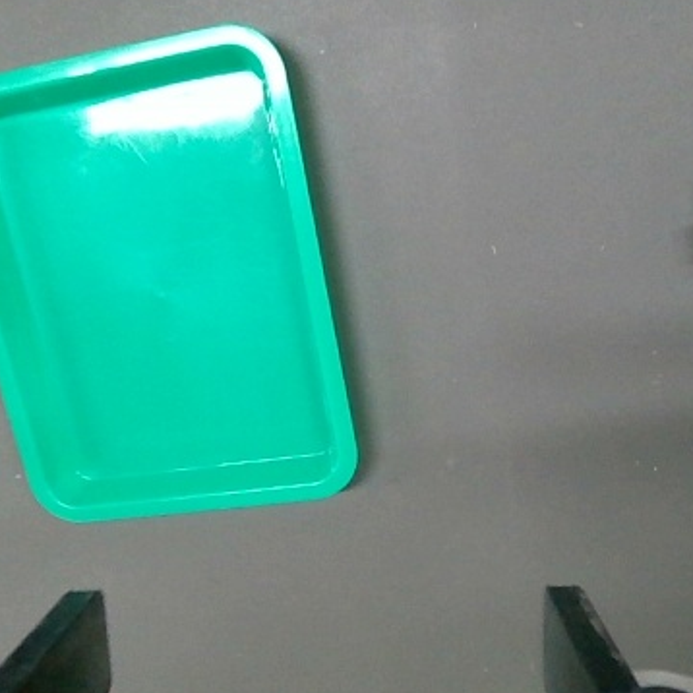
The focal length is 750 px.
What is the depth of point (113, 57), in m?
0.496
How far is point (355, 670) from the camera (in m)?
0.619
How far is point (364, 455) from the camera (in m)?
0.569
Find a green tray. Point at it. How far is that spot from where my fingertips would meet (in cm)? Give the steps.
Where the fingertips would meet: at (328, 638), depth ≈ 16.4 cm
Green tray: at (126, 196), depth ≈ 54.2 cm
Forward = object depth - fingertip depth = 54.2 - 16.4 = 37.8 cm
Right of the fingertips ≈ -17.0 cm
Down from the fingertips ≈ -17.7 cm
Straight-line distance = √(forward² + right² + down²) = √(37.8² + (-17.0)² + (-17.7)²) = 45.1 cm
